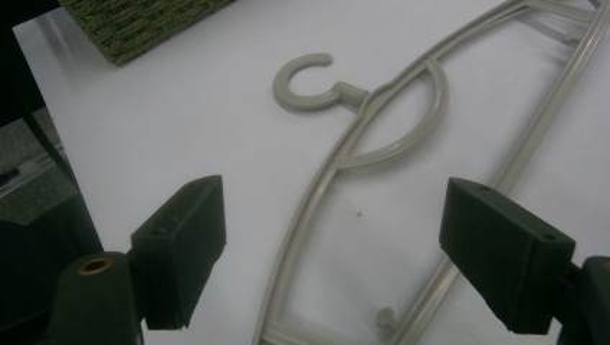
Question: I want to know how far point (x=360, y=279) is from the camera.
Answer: ~0.170 m.

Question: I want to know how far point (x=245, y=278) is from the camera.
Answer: ~0.179 m.

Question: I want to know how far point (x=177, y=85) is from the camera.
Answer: ~0.279 m.

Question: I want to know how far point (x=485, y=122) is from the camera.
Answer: ~0.210 m.

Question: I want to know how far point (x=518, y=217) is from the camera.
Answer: ~0.072 m.

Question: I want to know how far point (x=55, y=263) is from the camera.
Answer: ~0.250 m.

